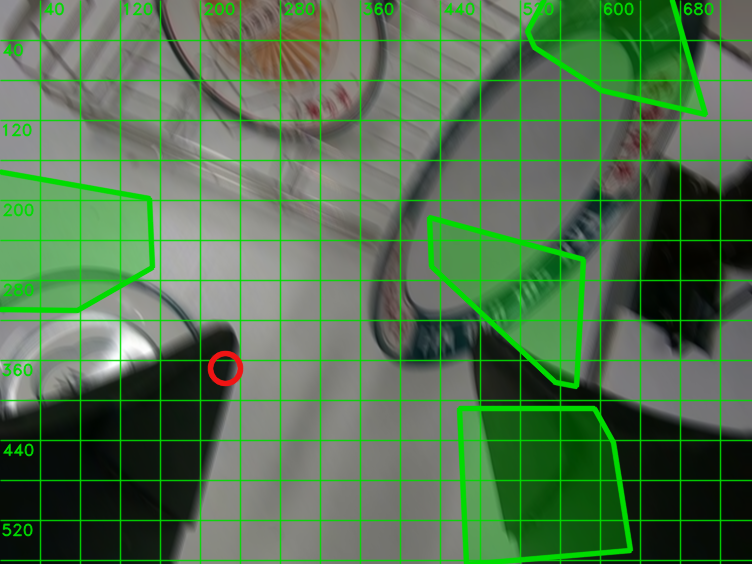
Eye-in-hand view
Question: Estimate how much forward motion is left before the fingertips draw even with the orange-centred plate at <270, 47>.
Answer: 294 mm

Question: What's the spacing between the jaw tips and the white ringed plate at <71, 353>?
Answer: 310 mm

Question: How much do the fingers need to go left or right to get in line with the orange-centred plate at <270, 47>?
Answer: 73 mm left

